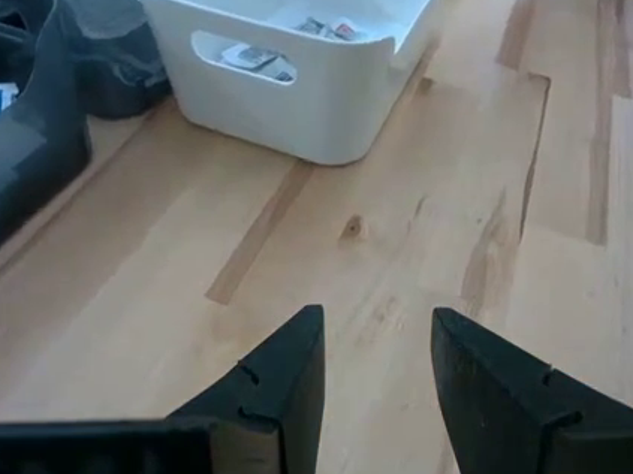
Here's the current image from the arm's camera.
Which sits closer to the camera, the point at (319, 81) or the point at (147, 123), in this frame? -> the point at (319, 81)
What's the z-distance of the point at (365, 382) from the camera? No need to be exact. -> 22 cm
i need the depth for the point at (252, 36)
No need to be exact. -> 24 cm
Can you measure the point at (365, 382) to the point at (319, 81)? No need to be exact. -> 15 cm
